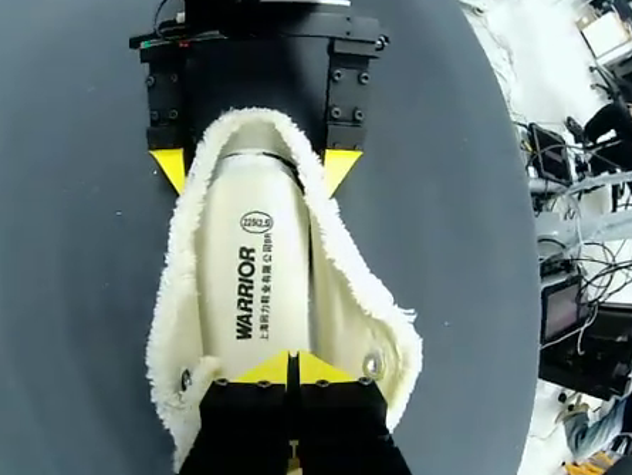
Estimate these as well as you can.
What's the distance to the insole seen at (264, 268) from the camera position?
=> 14.9 cm
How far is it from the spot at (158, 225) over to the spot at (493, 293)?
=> 25.4 cm
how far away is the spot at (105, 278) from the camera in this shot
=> 15.8 cm
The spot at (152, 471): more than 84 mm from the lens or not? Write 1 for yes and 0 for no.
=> 1
